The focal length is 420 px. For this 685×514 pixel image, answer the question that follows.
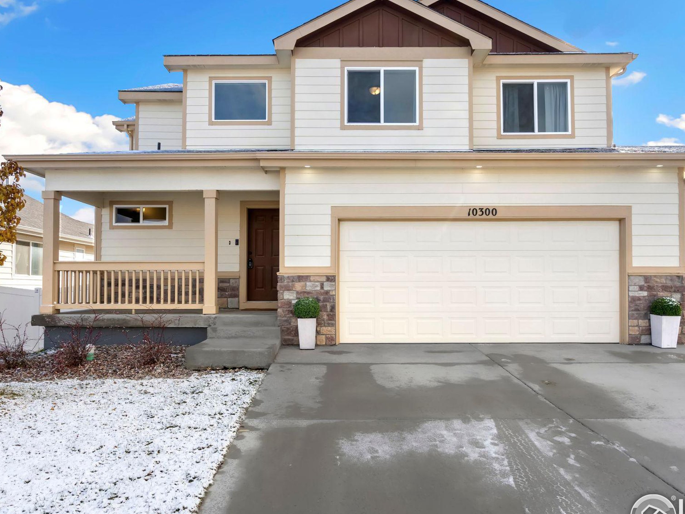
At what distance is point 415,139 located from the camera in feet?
27.3

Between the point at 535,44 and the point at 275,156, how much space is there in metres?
6.76

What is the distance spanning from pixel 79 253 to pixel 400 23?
16.2 metres

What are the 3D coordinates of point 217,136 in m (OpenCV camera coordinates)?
(-2.73, -2.63, 9.11)

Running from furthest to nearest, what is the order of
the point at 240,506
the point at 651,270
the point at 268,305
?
the point at 268,305
the point at 651,270
the point at 240,506

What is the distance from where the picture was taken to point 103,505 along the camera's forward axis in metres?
2.76

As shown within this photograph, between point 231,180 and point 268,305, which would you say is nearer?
point 231,180

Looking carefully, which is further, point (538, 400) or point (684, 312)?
point (684, 312)

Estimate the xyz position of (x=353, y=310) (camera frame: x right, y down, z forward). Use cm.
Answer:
(19, 95, 768)

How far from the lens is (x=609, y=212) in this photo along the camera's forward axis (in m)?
7.49

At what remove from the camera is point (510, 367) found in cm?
606

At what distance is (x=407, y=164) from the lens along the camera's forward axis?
741cm

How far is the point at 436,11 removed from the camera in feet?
29.3

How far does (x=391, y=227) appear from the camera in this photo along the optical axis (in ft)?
25.2

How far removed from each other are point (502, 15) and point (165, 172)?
8.10 metres

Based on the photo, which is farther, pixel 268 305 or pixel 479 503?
pixel 268 305

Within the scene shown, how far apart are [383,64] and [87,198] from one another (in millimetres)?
6987

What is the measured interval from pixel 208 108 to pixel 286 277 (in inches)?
173

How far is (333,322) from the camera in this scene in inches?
296

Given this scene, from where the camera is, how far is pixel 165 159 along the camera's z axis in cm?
762

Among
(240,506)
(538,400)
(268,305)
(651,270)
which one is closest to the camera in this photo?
(240,506)

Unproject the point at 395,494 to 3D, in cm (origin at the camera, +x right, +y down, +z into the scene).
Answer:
(35, 156, 288)

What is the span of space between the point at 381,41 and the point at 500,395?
277 inches
